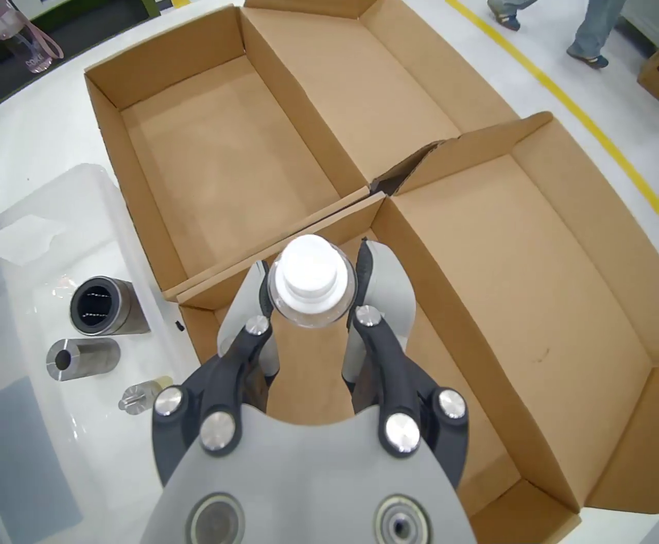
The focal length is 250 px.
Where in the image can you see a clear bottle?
(312, 288)

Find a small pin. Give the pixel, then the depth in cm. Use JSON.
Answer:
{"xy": [142, 393], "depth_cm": 21.1}

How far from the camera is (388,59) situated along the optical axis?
1.155 ft

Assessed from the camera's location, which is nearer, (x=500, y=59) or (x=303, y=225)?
(x=303, y=225)

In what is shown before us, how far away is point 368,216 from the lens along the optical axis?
25.4 cm

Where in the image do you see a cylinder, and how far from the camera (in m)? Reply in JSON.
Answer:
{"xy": [82, 358], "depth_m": 0.211}

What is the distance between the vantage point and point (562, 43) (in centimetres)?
123.5

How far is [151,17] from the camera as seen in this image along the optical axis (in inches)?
22.99

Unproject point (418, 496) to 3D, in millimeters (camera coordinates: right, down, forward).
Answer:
(20, 48, 46)

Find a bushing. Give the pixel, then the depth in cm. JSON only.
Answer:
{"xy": [100, 306], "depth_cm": 22.5}

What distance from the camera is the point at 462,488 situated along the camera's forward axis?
0.737ft

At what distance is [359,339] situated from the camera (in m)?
0.09

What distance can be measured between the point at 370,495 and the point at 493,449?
0.29 meters

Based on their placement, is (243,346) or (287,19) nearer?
(243,346)

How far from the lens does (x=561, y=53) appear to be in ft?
3.98

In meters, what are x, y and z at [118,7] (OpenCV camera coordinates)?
(-0.624, -0.773, 0.658)

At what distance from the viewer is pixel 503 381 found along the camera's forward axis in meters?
0.20

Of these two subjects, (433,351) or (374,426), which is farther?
(433,351)

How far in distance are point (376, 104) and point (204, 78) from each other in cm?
25.6

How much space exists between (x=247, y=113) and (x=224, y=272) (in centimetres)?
24.1

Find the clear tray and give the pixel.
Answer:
(77, 174)

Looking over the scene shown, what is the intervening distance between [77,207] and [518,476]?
20.49 inches
